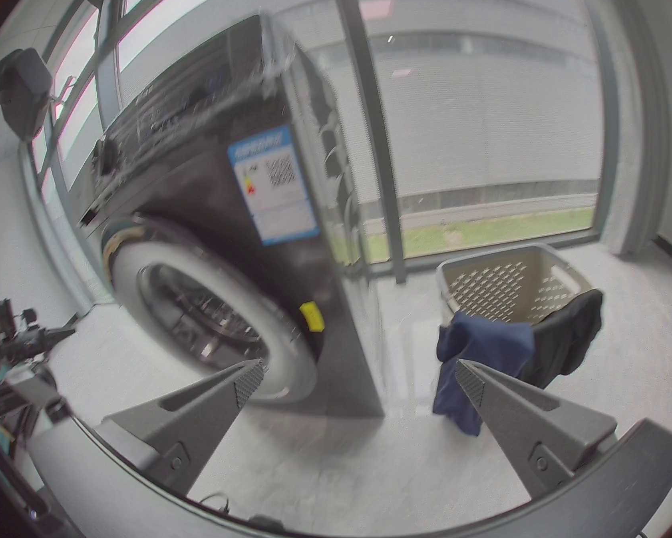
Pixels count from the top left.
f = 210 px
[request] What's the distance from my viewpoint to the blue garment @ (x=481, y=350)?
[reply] 301 millimeters, roughly.
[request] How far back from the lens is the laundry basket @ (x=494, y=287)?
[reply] Looks like 537 millimeters.
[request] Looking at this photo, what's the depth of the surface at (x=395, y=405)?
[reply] The camera is 553 millimeters from the surface at (x=395, y=405).
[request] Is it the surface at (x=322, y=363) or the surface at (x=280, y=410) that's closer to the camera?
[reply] The surface at (x=322, y=363), I think.
